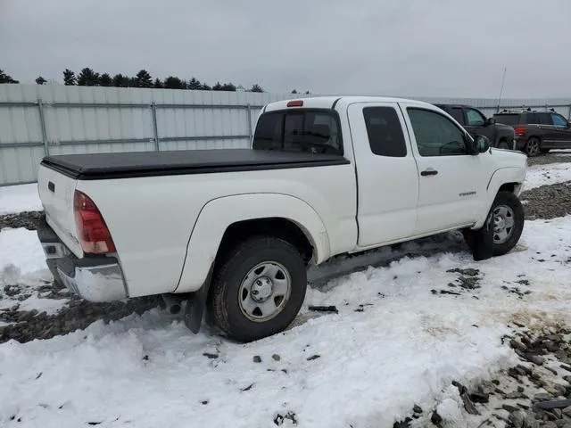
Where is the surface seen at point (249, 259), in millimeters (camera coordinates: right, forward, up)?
(-274, 3504, -349)

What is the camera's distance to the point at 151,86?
47438 millimetres

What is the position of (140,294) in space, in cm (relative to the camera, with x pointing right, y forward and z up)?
(-98, 311, -54)

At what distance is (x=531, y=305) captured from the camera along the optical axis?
427 cm

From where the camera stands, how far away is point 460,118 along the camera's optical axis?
1475cm

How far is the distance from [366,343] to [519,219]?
3.47m

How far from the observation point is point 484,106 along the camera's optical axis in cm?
2502

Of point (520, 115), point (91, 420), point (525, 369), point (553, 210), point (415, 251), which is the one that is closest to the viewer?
point (91, 420)

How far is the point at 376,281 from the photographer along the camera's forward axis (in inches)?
191

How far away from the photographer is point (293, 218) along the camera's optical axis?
3.68 meters

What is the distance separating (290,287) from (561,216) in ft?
20.8

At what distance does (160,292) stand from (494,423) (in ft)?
7.44

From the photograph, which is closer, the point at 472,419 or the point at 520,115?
the point at 472,419

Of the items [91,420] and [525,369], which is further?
[525,369]

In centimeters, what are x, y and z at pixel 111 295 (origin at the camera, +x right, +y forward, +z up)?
(-114, 301, -53)

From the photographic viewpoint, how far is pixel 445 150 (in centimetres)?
506

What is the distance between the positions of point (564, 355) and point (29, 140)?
40.0 ft

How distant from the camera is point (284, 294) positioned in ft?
12.3

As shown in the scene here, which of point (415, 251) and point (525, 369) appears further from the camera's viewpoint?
point (415, 251)

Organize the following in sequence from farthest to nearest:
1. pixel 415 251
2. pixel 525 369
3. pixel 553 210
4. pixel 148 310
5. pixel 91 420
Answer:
1. pixel 553 210
2. pixel 415 251
3. pixel 148 310
4. pixel 525 369
5. pixel 91 420

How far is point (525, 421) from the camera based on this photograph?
9.06 ft

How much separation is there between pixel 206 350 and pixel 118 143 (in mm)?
10717

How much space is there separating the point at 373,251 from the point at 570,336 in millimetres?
2362
